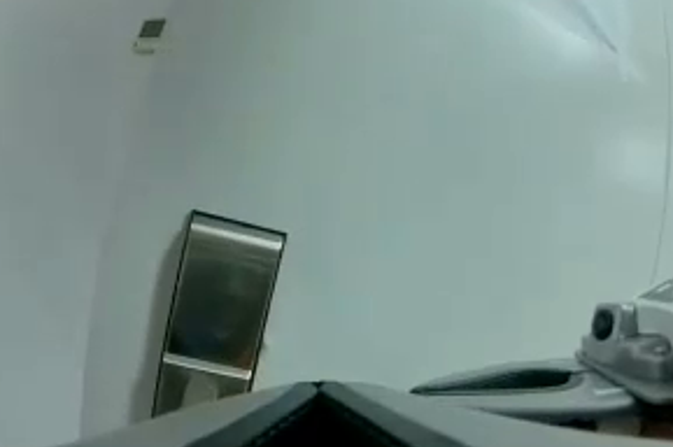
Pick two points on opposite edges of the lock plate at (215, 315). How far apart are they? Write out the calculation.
Real size ≈ 6.0 cm
Opposite edges: (169, 311), (265, 333)
Apparent size = sqrt((265 - 169)^2 + (333 - 311)^2) = 98 px
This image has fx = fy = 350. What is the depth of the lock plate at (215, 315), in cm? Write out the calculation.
Depth = focal length * real size / apparent size = 350 * 6.0 / 98 = 21.4 cm
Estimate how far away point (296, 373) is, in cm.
22.3
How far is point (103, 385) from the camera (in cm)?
20.1
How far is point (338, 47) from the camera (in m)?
0.22
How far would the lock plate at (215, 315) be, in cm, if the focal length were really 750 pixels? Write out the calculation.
Depth = focal length * real size / apparent size = 750 * 6.0 / 98 = 45.9 cm
